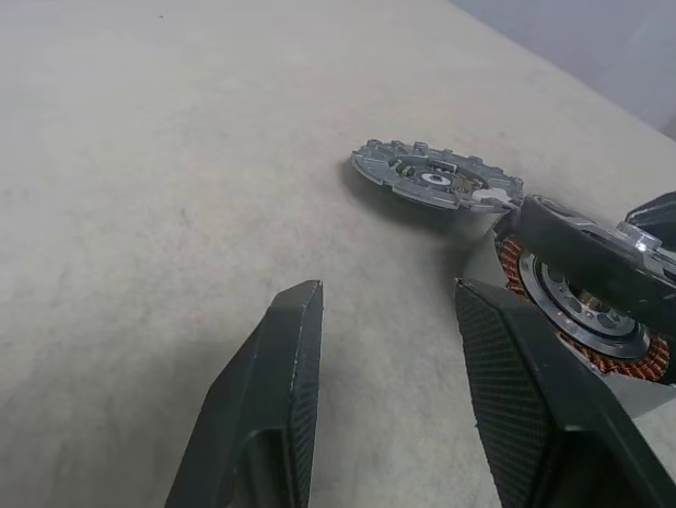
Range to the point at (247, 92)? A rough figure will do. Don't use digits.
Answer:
two hundred thirty-eight millimetres
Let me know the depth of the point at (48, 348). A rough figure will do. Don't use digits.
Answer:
one hundred six millimetres
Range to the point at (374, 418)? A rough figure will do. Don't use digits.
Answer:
one hundred twenty-one millimetres
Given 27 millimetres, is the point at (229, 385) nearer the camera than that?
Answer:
no
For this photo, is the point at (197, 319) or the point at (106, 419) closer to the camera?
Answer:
the point at (106, 419)
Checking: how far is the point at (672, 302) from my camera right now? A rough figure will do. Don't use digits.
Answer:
one hundred twenty-three millimetres
